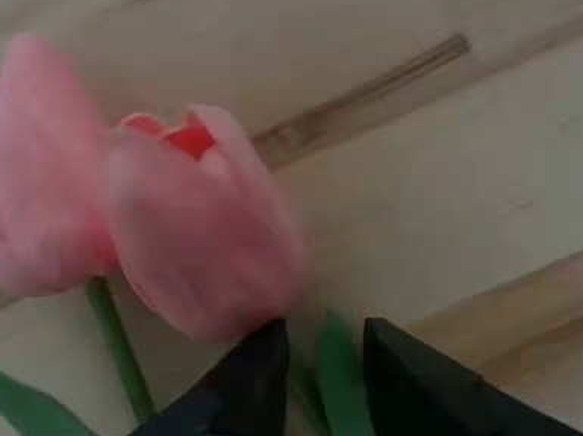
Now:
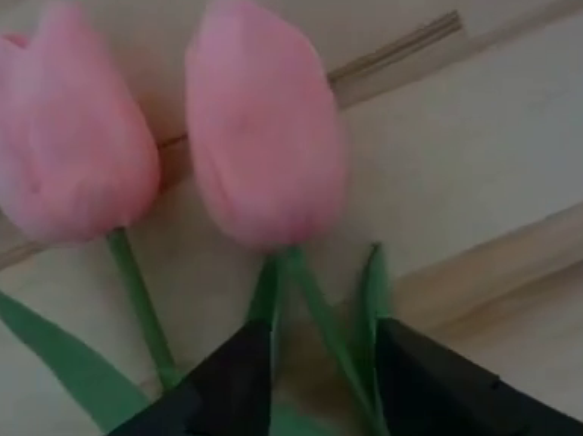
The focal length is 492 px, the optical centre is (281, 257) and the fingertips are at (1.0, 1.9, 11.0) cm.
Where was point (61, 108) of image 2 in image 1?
[28, 148]
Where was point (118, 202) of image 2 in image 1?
[91, 250]
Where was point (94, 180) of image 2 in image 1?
[62, 228]
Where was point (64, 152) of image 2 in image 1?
[28, 198]
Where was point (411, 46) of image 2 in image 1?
[414, 71]
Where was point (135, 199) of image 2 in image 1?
[110, 247]
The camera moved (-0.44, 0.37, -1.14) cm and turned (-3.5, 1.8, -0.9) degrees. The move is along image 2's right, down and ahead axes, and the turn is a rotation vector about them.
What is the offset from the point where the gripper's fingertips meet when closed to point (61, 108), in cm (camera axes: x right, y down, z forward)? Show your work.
In image 1: (28, 148)
Lens distortion: small
Without the rotation = (28, 148) rotated by (3.5, -1.8, 0.9) degrees = (6, 110)
Parallax in x = 6 - 61 = -55 px
Pixels from centre = 6 - 281 = -275 px
Depth = (focal length · move right - pixels from centre · move ahead) / parallax = (492 · (-0.44) - (-275) · (-1.14)) / (-55) = (-216.48 - 313.5) / (-55) = -529.98 / (-55) = 9.6 cm
Right of the camera = (x - centre x) · depth / focal length = (61 - 281) · 9.6 / 492 = -4.3 cm
Down from the camera = (y - centre y) · depth / focal length = (108 - 257) · 9.6 / 492 = -2.9 cm
From the fingertips = (right, down, depth) - fingertips = (-4.3, -2.9, 9.6) - (1.0, 1.9, 11.0) = (-5.3, -4.8, -1.4) cm
Would closing now pinch that exact spot? no
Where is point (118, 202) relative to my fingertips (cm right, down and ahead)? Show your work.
In image 1: (91, 250)
Lens distortion: small
Without the rotation = (91, 250) rotated by (3.5, -1.8, 0.9) degrees = (73, 216)
Parallax in x = 73 - 118 = -45 px
Pixels from centre = 73 - 281 = -208 px
Depth = (focal length · move right - pixels from centre · move ahead) / parallax = (492 · (-0.44) - (-208) · (-1.14)) / (-45) = (-216.48 - 237.12) / (-45) = -453.6 / (-45) = 10.1 cm
Right of the camera = (x - centre x) · depth / focal length = (118 - 281) · 10.1 / 492 = -3.3 cm
Down from the camera = (y - centre y) · depth / focal length = (202 - 257) · 10.1 / 492 = -1.1 cm
From the fingertips = (right, down, depth) - fingertips = (-3.3, -1.1, 10.1) - (1.0, 1.9, 11.0) = (-4.3, -3.0, -0.9) cm
Would closing now pinch that exact spot? no
